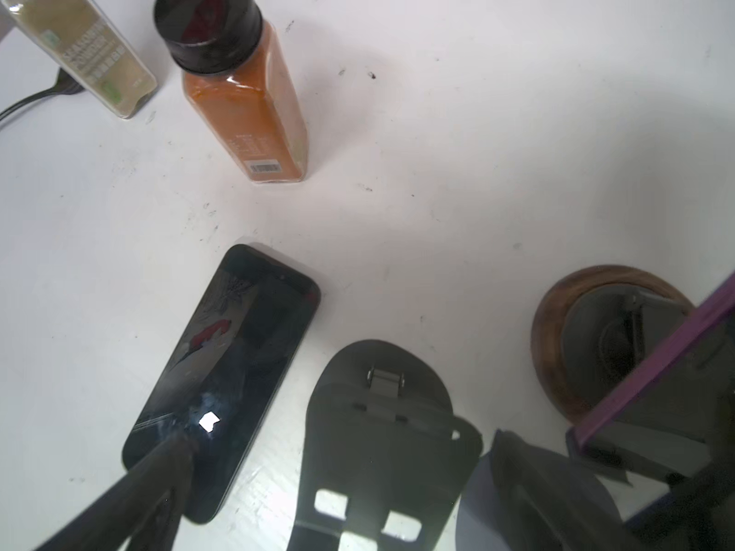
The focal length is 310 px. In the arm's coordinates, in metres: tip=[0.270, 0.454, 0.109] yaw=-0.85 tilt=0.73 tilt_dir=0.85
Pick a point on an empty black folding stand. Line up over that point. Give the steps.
Empty black folding stand: at (381, 430)
Going straight down, the gripper lands at: (344, 439)
Gap right in the picture ≈ 0.013 m
Gap up in the picture ≈ 0.004 m
Picture right, in the arm's axes = (cos(yaw), sin(yaw)) = (cos(-0.85), sin(-0.85)) = (0.660, -0.751)
Picture up, in the arm's axes = (-sin(yaw), cos(yaw)) = (0.751, 0.660)
Move = gap right × picture right + gap up × picture up = 0.013 × (0.660, -0.751) + 0.004 × (0.751, 0.660) = (0.012, -0.007) m
New position = tip + move = (0.270, 0.454) + (0.012, -0.007) = (0.282, 0.447) m
Length of the move = √(0.012² + (-0.007)²) = 0.014 m
Already lined up (within 0.02 m)? 0.014 < 0.02, so yes
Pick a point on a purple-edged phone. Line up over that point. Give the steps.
Purple-edged phone: at (711, 381)
Going straight down, the gripper lands at: (344, 439)
Gap right in the picture ≈ 0.126 m
Gap up in the picture ≈ 0.017 m
Picture right, in the arm's axes = (cos(yaw), sin(yaw)) = (cos(-0.85), sin(-0.85)) = (0.660, -0.751)
Picture up, in the arm's axes = (-sin(yaw), cos(yaw)) = (0.751, 0.660)
Move = gap right × picture right + gap up × picture up = 0.126 × (0.660, -0.751) + 0.017 × (0.751, 0.660) = (0.096, -0.083) m
New position = tip + move = (0.270, 0.454) + (0.096, -0.083) = (0.366, 0.371) m
Length of the move = √(0.096² + (-0.083)²) = 0.127 m
Already lined up (within 0.02 m)? 0.127 ≥ 0.02, so no
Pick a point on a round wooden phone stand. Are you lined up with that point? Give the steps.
Round wooden phone stand: at (549, 334)
Going straight down, the gripper lands at: (344, 439)
Gap right in the picture ≈ 0.110 m
Gap up in the picture ≈ 0.037 m
Picture right, in the arm's axes = (cos(yaw), sin(yaw)) = (cos(-0.85), sin(-0.85)) = (0.660, -0.751)
Picture up, in the arm's axes = (-sin(yaw), cos(yaw)) = (0.751, 0.660)
Move = gap right × picture right + gap up × picture up = 0.110 × (0.660, -0.751) + 0.037 × (0.751, 0.660) = (0.100, -0.058) m
New position = tip + move = (0.270, 0.454) + (0.100, -0.058) = (0.370, 0.396) m
Length of the move = √(0.100² + (-0.058)²) = 0.116 m
Lined up (within 0.02 m)? 0.116 ≥ 0.02, so no
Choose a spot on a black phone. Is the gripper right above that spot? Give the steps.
Black phone: at (229, 363)
Going straight down, the gripper lands at: (344, 439)
Gap right in the picture ≈ -0.080 m
Gap up in the picture ≈ 0.022 m
Picture right, in the arm's axes = (cos(yaw), sin(yaw)) = (cos(-0.85), sin(-0.85)) = (0.660, -0.751)
Picture up, in the arm's axes = (-sin(yaw), cos(yaw)) = (0.751, 0.660)
Move = gap right × picture right + gap up × picture up = -0.080 × (0.660, -0.751) + 0.022 × (0.751, 0.660) = (-0.036, 0.075) m
New position = tip + move = (0.270, 0.454) + (-0.036, 0.075) = (0.234, 0.529) m
Length of the move = √((-0.036)² + 0.075²) = 0.083 m
Lined up (within 0.02 m)? 0.083 ≥ 0.02, so no
